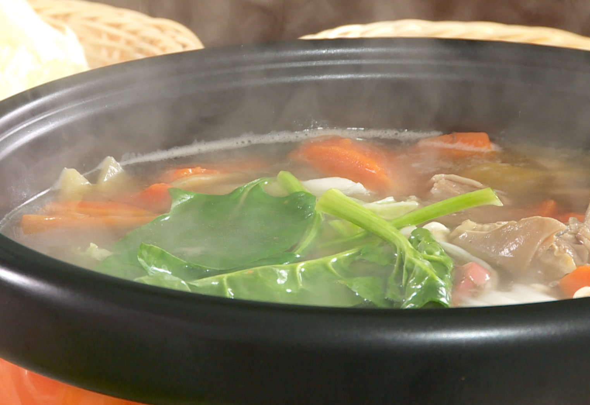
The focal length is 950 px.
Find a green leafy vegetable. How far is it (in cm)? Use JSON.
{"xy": [225, 226], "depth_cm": 37.4}
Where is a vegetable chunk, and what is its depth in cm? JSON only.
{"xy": [348, 162], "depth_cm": 44.7}
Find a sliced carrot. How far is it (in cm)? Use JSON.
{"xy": [79, 222], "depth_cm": 39.7}
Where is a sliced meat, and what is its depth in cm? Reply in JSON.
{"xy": [510, 242], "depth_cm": 37.3}
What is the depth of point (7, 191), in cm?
40.0
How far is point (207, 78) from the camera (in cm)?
46.3
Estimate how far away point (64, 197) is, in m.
0.423
